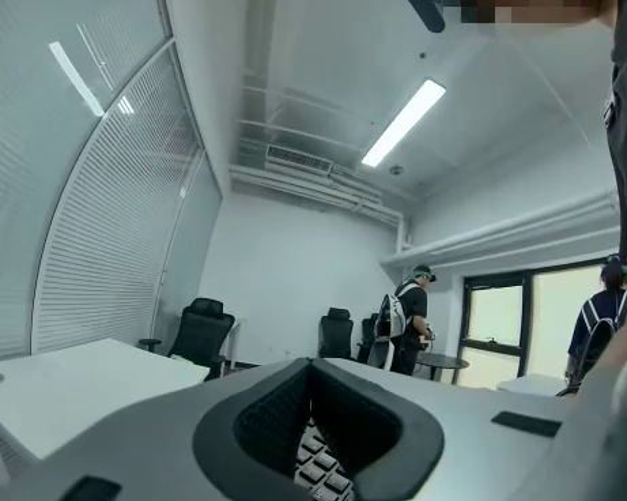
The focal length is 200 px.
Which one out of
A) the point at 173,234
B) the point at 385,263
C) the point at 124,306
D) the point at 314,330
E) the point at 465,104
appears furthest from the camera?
the point at 385,263

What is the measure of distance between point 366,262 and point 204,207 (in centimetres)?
247.0

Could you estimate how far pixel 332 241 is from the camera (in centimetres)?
317.6

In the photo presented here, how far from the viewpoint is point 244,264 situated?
8.947 feet

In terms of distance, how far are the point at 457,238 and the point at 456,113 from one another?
4.526 feet

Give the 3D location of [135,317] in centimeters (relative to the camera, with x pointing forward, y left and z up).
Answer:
(105.5, 118.5, -43.9)

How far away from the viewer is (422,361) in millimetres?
1717

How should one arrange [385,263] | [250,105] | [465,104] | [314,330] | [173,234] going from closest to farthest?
[173,234] → [465,104] → [250,105] → [314,330] → [385,263]

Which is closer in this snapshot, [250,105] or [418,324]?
[418,324]

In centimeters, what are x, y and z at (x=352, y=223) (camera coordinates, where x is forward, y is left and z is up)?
(333.7, -64.8, 43.9)

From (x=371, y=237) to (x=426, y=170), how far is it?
1344 mm

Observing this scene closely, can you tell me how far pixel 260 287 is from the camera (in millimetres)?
2736

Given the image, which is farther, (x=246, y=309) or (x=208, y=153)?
(x=246, y=309)

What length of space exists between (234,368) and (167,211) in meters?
2.146

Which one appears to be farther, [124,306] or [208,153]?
[208,153]

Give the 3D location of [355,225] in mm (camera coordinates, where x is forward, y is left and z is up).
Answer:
(3348, -696, 418)

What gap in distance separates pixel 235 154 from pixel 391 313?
9.117 ft

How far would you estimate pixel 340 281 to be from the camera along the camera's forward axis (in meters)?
3.094

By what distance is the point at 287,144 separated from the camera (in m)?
2.881

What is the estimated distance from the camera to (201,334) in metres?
1.559

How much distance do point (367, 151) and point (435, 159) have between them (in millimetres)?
1197

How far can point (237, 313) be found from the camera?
101.58 inches

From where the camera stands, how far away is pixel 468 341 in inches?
86.30
